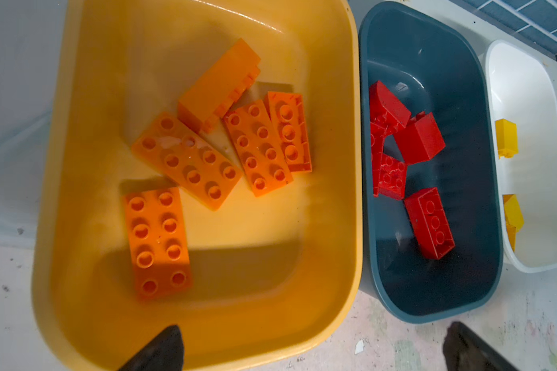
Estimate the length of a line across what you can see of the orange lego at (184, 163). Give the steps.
True span ≈ 3.1 cm
Edge pixels: (173, 179), (202, 139)
Apparent span = √((202 - 173)² + (179 - 139)²) = 49 px
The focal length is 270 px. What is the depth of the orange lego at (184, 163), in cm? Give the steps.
Depth = focal length × true span / apparent span = 270 × 3.1 / 49 = 17.1 cm
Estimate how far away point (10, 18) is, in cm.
16.3
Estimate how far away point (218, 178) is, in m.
0.186
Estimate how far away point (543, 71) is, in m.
0.356
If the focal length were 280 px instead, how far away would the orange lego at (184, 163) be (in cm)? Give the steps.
Depth = focal length × true span / apparent span = 280 × 3.1 / 49 = 17.7 cm
